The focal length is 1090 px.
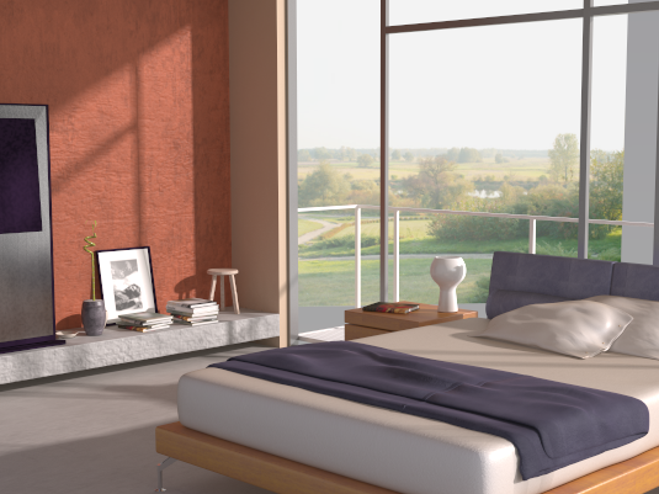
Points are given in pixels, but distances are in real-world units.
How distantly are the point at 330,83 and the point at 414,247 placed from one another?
429 cm

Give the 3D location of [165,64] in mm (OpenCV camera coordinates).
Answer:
(-1235, -1379, 8368)

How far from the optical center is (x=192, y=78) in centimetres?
855

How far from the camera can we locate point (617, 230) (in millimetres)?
26112

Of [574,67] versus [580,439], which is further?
[574,67]

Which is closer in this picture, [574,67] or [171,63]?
[171,63]

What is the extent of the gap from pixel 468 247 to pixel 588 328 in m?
20.5

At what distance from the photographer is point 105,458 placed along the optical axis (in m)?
5.67

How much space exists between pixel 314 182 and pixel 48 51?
17819 millimetres

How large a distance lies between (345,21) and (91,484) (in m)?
20.9

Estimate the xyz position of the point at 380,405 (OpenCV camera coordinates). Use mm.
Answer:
(204, 640, 4387)

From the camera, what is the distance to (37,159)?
7.23m

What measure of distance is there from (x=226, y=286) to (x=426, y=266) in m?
17.2

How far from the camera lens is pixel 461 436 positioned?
3958mm

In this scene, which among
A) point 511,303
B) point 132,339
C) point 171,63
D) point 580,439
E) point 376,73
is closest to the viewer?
point 580,439

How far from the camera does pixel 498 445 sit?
3.88 metres

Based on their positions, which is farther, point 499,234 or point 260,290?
point 499,234

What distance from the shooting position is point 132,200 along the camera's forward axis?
8247 mm

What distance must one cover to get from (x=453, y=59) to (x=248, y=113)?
1744 centimetres

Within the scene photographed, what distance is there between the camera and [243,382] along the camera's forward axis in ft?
15.9

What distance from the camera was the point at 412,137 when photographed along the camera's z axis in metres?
25.5

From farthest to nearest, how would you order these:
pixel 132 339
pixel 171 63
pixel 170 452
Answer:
pixel 171 63
pixel 132 339
pixel 170 452

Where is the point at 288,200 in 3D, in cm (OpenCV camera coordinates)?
(-31, -36, 852)
